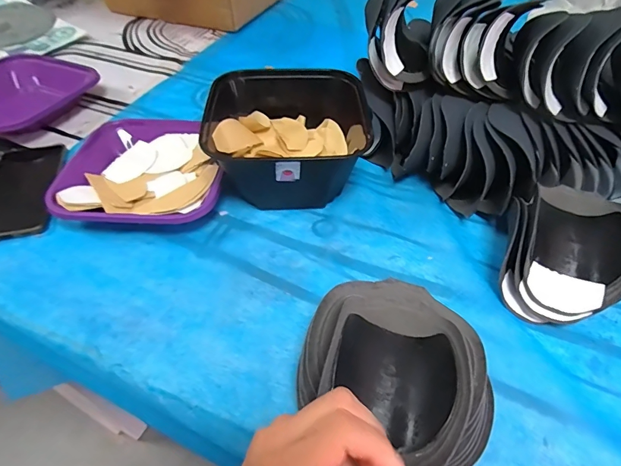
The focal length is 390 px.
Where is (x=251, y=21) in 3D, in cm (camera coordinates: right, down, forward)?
(-13.1, -47.0, 88.4)

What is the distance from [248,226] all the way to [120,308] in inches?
6.18

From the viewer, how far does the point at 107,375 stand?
0.36m

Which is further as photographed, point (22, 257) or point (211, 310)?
point (22, 257)

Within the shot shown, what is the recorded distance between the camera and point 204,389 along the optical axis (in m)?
0.34

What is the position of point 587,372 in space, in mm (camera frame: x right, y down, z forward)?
(249, 125, 339)

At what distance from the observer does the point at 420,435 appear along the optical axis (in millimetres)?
272

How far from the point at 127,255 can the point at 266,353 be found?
0.636 ft

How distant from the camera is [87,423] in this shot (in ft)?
3.42

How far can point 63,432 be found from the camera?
1062mm

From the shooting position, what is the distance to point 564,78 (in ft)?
1.42

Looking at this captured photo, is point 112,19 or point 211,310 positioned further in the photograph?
point 112,19

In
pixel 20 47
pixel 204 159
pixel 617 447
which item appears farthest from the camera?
pixel 20 47

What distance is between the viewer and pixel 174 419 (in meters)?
0.35

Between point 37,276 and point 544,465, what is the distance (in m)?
0.50

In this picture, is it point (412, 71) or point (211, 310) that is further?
point (412, 71)

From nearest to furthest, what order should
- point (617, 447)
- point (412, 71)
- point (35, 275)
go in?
point (617, 447), point (35, 275), point (412, 71)

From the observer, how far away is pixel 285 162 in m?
0.40

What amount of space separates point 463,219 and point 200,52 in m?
0.62

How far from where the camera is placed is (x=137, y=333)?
1.232ft

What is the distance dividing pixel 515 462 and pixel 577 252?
0.21 metres

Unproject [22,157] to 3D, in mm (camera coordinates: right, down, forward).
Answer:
(-395, -104, 567)

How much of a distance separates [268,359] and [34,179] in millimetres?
417
